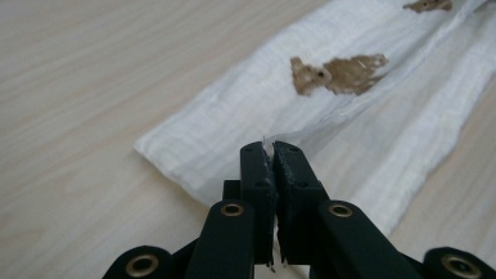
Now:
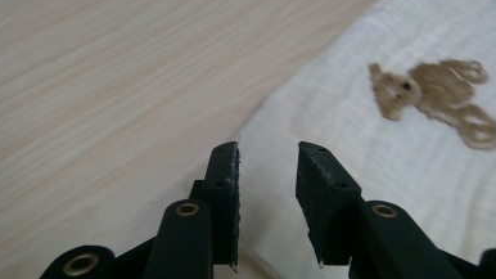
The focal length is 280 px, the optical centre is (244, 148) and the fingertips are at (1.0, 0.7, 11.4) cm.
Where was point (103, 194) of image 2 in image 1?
[82, 162]
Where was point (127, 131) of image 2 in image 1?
[107, 115]
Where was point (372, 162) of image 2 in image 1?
[279, 122]
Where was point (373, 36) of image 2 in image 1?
[294, 37]
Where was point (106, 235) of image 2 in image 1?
[82, 192]
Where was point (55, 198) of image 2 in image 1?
[43, 165]
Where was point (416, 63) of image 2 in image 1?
[332, 59]
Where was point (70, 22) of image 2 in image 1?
[65, 34]
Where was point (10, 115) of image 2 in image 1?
[9, 103]
